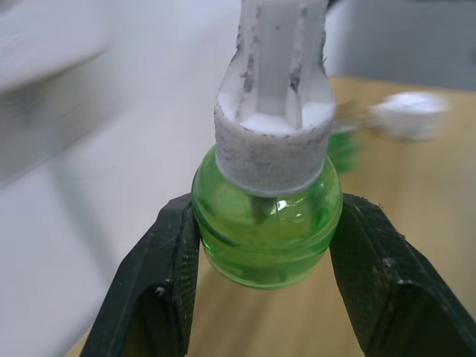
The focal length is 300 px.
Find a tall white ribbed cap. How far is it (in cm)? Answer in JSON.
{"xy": [275, 107], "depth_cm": 5.3}
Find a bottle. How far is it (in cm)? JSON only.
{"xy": [266, 195], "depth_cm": 6.1}
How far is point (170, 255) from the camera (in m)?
0.063
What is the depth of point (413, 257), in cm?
6.2
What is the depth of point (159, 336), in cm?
6.1
